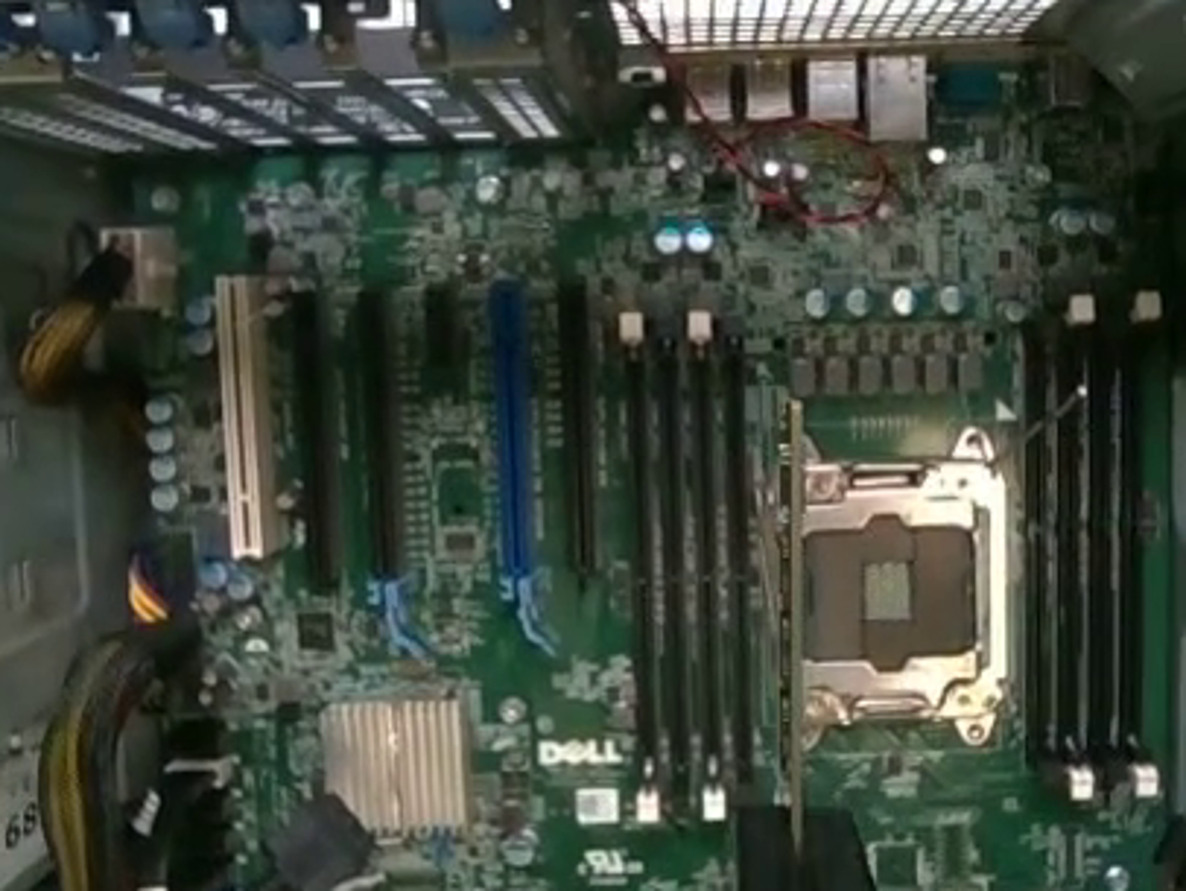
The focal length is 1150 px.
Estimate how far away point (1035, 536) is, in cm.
36.7
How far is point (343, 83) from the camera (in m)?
0.264
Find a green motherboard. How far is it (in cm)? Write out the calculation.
Position in the image: (515, 623)
Edges: (200, 592), (1165, 492)
Size in the image = √((1165 − 200)² + (592 − 492)²) = 970 px
True size ≈ 30.7 cm
Depth = focal length × true size / size in the image = 1150 × 30.7 / 970 = 36.4 cm
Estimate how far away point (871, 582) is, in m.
0.366
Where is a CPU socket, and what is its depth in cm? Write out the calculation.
Position in the image: (904, 541)
Edges: (905, 463), (905, 720)
Size in the image = 720 − 463 = 257 px
True size ≈ 8.3 cm
Depth = focal length × true size / size in the image = 1150 × 8.3 / 257 = 37.1 cm
